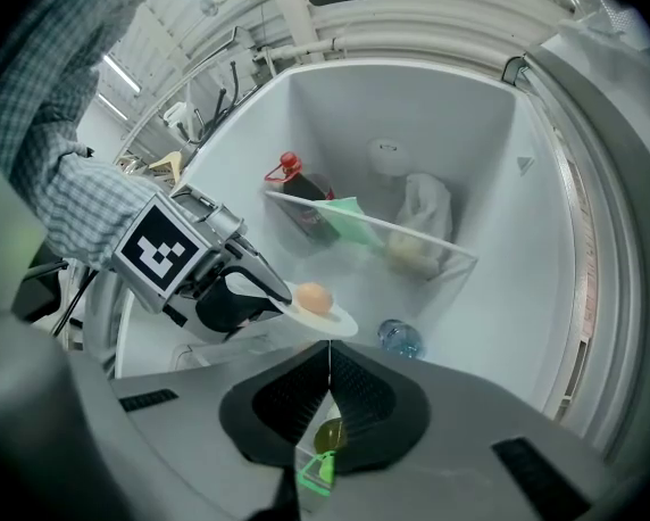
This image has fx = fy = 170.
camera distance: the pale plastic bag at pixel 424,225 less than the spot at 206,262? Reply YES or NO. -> NO
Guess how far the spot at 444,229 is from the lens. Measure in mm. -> Close to 303mm.
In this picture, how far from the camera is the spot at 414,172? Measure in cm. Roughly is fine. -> Estimated at 35cm.
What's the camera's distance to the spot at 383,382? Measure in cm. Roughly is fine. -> It's roughly 6cm from the lens.
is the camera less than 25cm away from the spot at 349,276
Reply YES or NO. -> NO
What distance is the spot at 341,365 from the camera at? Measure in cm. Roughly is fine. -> 9cm or so.
